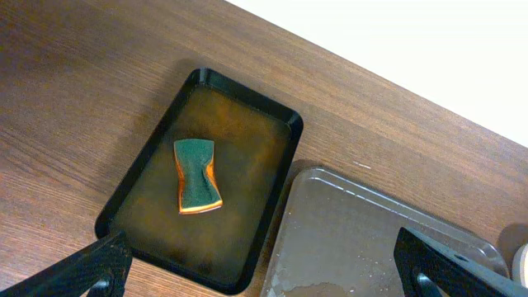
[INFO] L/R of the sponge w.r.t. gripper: left
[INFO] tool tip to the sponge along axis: 213 mm
